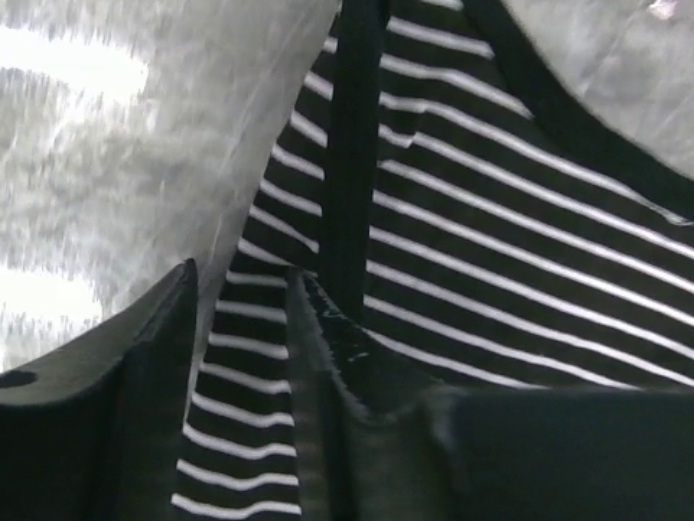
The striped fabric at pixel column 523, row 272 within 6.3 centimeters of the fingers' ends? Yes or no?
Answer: no
